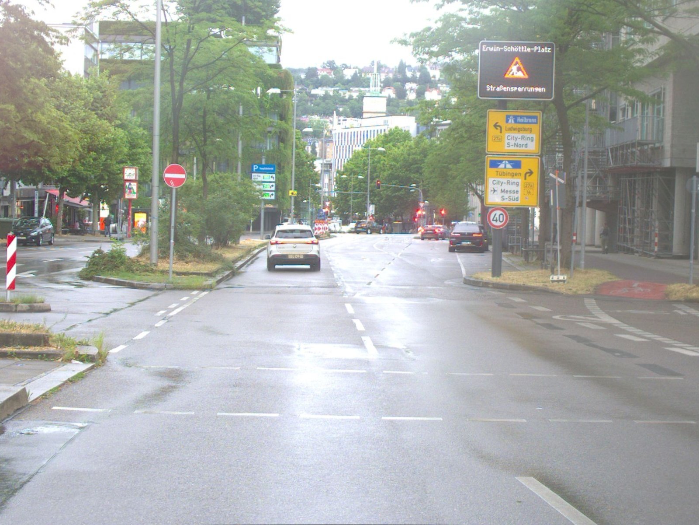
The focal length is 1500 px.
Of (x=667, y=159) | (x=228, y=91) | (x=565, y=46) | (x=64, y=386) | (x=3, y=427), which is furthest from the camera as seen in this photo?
(x=667, y=159)

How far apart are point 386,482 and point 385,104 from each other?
108 feet

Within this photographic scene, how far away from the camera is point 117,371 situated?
16.0 m

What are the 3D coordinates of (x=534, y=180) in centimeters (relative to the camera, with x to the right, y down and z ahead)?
(514, -226, 4178)

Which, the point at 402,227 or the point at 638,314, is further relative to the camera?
the point at 402,227

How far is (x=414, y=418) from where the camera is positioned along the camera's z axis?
42.0 feet

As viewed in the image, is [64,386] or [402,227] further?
[402,227]

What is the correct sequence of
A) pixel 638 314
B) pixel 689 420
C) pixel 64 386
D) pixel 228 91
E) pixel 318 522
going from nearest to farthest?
pixel 318 522, pixel 689 420, pixel 64 386, pixel 638 314, pixel 228 91

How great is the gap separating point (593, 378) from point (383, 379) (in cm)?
234

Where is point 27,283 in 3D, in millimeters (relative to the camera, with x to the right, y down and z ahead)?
(-5969, 388, 27686)

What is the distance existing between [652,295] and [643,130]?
3573cm

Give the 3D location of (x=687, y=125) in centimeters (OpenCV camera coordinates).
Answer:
(1487, -597, 6608)

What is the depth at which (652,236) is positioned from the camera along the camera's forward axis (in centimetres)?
7438

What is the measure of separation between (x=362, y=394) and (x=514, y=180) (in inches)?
1103

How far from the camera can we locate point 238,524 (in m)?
7.93

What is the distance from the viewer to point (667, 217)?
236 feet

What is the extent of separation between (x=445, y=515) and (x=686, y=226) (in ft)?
224

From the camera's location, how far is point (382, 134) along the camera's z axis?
137ft

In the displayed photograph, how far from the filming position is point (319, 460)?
10.4m

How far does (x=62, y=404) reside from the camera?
13.0 m

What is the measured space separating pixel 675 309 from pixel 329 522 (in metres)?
24.7

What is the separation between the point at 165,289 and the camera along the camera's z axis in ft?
118
